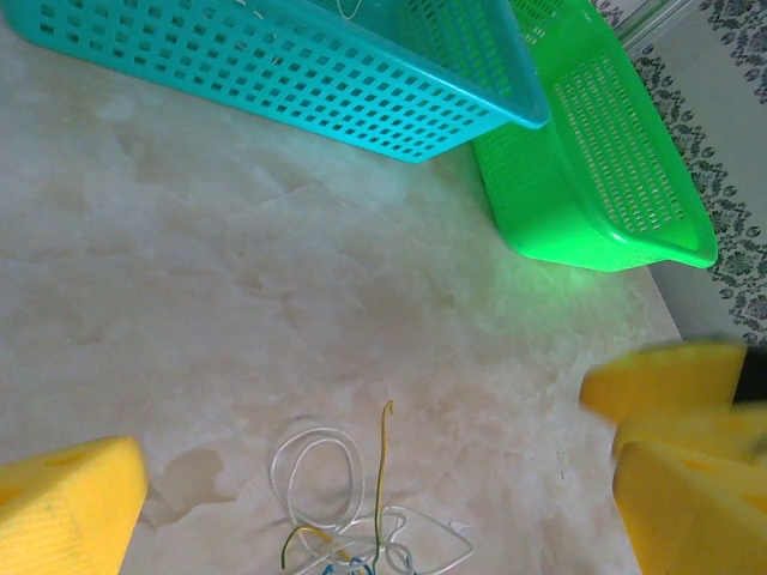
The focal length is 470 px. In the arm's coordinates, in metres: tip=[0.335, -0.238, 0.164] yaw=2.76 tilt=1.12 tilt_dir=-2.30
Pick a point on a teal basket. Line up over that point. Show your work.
Teal basket: at (409, 80)
Where the gripper would land: (172, 521)
Error right in the picture ≈ 0.058 m
Error up in the picture ≈ 0.236 m
Picture right, in the arm's axes = (cos(yaw), sin(yaw)) = (cos(2.76), sin(2.76)) = (-0.928, 0.372)
Picture up, in the arm's axes = (-sin(yaw), cos(yaw)) = (-0.372, -0.928)
Move = error right * picture right + error up * picture up = 0.058 * (-0.928, 0.372) + 0.236 * (-0.372, -0.928) = (-0.142, -0.197) m
Target = tip + move = (0.335, -0.238) + (-0.142, -0.197) = (0.193, -0.435) m
Distance to move = sqrt((-0.142)^2 + (-0.197)^2) = 0.243 m
Already lined up (within 0.02 m)? 0.243 >= 0.02, so no
